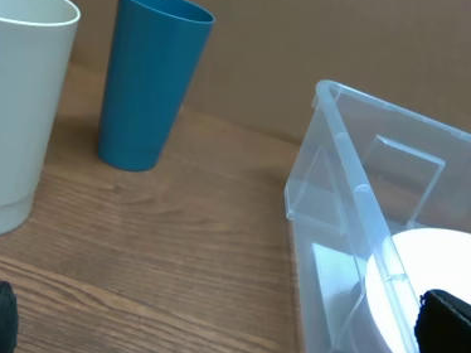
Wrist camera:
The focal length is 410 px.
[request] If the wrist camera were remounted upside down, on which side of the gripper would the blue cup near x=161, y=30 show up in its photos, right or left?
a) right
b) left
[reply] a) right
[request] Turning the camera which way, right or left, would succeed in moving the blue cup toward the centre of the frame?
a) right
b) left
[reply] b) left
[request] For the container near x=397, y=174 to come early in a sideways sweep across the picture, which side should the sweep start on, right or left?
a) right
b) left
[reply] a) right
